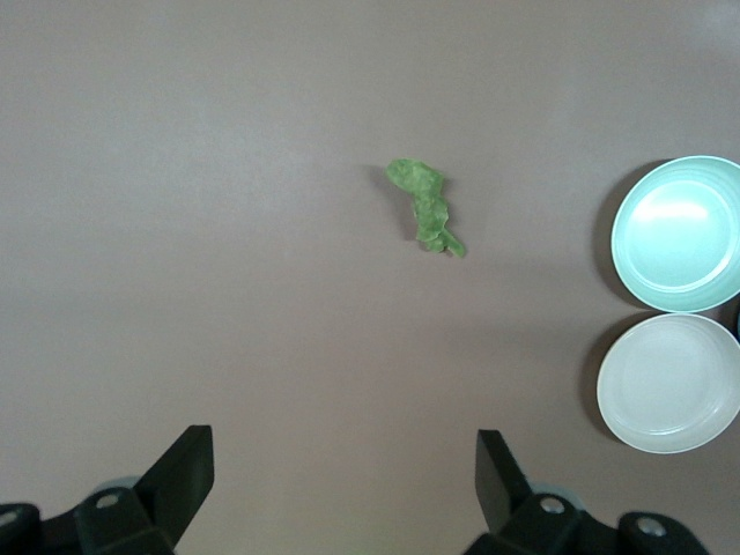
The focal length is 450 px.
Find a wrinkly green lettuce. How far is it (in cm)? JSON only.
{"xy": [412, 176], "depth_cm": 52.3}
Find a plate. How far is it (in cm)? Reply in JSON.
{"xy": [668, 375], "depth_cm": 60.6}
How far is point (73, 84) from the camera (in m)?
0.57
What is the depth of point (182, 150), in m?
0.58
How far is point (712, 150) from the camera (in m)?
0.56
